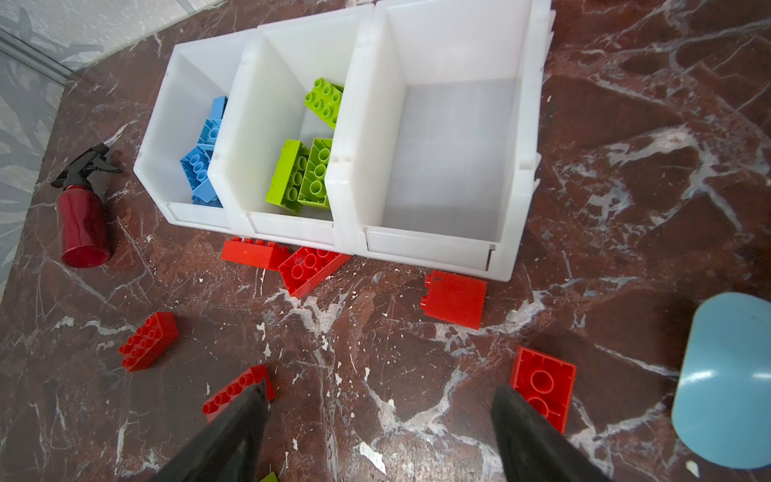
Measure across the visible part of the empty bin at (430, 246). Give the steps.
Real span: about 13.0 cm
Edges: (342, 108), (536, 142)
Span in pixels = sqrt((536 - 342)^2 + (142 - 108)^2) = 197 px
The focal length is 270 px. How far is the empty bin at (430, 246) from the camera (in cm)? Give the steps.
Depth = focal length * real span / span in pixels = 270 * 13.0 / 197 = 17.8 cm
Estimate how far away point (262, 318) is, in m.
0.284
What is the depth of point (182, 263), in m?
0.342
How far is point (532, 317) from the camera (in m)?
0.201
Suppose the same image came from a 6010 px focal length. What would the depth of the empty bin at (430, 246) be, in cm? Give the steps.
Depth = focal length * real span / span in pixels = 6010 * 13.0 / 197 = 396.6 cm
